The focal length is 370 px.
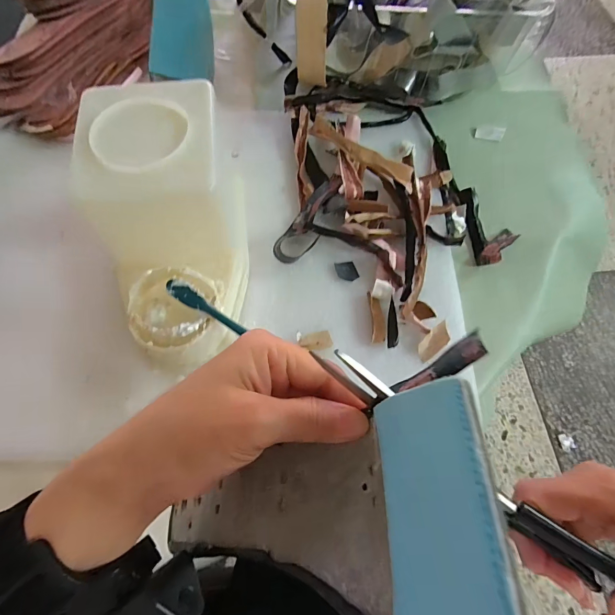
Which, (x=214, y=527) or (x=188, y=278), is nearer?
(x=214, y=527)

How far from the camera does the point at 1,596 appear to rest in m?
0.152

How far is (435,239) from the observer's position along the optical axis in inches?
13.81

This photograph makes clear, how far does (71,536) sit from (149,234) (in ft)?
0.637

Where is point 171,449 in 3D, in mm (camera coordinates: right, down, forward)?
(-55, 58, 149)

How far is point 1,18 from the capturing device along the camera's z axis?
52.5 centimetres

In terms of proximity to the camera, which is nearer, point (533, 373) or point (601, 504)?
point (601, 504)

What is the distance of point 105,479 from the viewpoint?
6.13 inches

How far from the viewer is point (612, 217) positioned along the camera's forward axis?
4.025ft

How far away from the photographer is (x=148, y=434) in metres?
0.153

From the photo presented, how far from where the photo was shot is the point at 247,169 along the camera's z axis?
38.5 cm

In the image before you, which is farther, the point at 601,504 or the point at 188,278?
the point at 188,278

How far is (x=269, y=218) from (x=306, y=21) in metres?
0.185

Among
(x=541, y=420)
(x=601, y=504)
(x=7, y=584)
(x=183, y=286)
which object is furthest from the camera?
(x=541, y=420)

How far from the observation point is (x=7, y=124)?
1.284 feet

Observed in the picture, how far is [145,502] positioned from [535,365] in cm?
111.5

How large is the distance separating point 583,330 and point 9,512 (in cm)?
130.6

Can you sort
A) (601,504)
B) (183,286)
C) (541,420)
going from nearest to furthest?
(601,504) → (183,286) → (541,420)

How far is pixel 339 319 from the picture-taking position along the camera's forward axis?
31.9 cm

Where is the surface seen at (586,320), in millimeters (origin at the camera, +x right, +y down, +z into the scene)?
(834, 40, 1096)

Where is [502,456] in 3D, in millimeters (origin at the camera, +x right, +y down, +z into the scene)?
(493, 376, 927)

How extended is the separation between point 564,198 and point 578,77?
1657 mm

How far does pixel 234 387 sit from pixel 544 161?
0.439 metres
